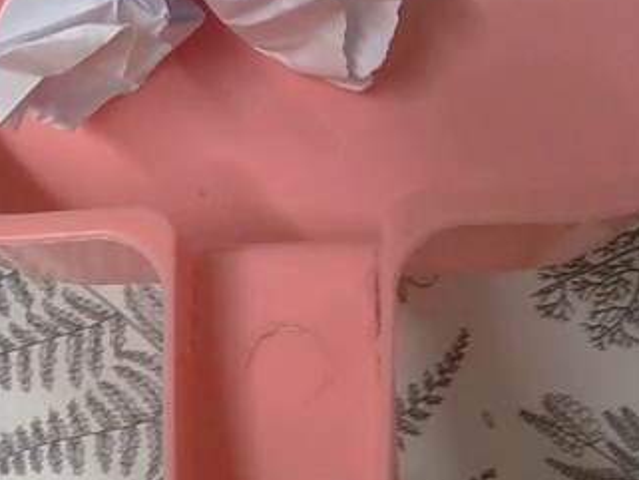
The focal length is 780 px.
more remote of the dustpan @ (586, 70) and the surface at (26, 459)	The surface at (26, 459).
the surface at (538, 425) or the surface at (339, 118) farther away	The surface at (538, 425).
nearest pick (the surface at (146, 108), the surface at (438, 228))	The surface at (438, 228).
closer to camera (the surface at (566, 62) vs the surface at (620, 373))	The surface at (566, 62).
spatial distance the dustpan @ (586, 70) to the surface at (538, 425)	6.8 cm.
